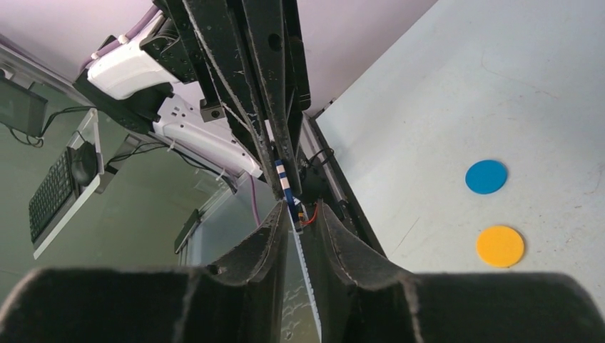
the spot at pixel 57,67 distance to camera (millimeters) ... 649
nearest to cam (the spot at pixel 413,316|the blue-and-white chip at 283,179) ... spot at pixel 413,316
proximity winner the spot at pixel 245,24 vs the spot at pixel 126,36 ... spot at pixel 245,24
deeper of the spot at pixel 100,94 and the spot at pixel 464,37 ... spot at pixel 464,37
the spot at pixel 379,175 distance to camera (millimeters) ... 554
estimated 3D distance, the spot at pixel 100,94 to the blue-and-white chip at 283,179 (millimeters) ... 413
